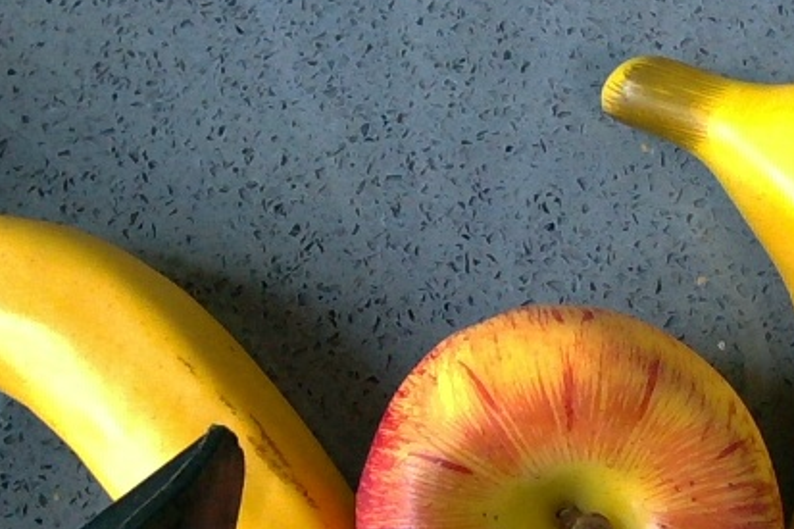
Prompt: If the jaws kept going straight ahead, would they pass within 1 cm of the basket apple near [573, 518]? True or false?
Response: False.

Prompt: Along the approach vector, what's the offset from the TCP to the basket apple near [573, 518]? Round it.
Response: ~1 cm.

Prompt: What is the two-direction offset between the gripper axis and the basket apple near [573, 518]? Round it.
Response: Right 1 cm, down 2 cm.

